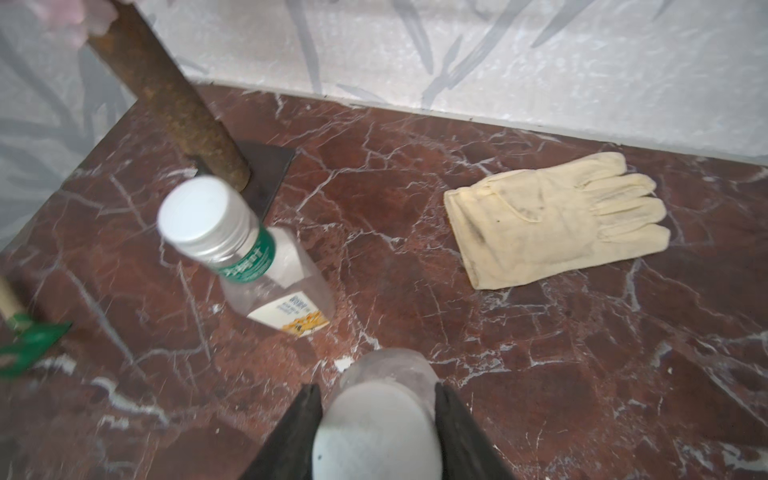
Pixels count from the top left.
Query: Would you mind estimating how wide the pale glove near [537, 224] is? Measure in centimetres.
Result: 13.2 cm
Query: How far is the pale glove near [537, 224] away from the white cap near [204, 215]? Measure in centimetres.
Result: 35.0 cm
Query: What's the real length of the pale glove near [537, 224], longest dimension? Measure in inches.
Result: 9.3 in
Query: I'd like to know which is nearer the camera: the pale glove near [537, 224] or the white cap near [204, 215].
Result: the white cap
